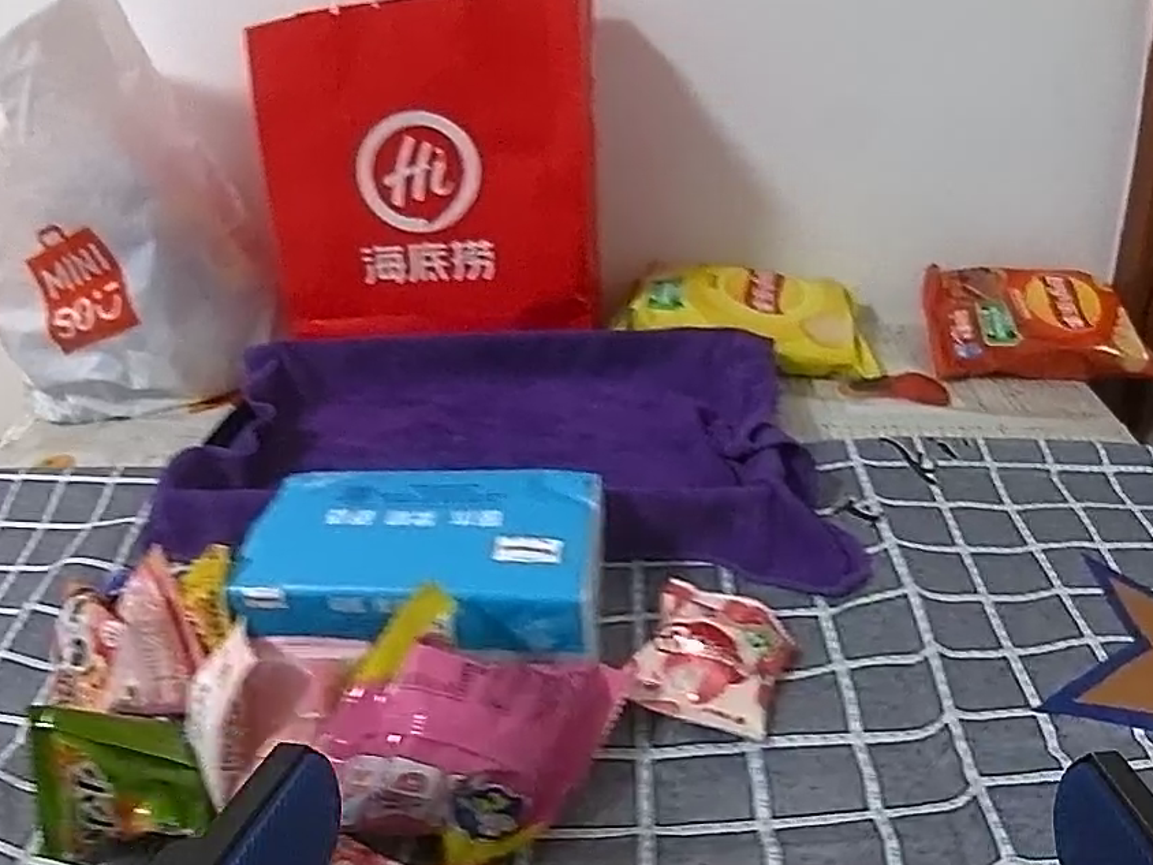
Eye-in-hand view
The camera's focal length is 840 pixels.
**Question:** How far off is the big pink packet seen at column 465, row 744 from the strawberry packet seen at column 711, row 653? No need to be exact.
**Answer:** ~0.12m.

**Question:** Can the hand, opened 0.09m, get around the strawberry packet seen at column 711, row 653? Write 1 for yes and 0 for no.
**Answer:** 1

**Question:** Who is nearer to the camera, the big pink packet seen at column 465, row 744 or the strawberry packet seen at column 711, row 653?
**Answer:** The big pink packet.

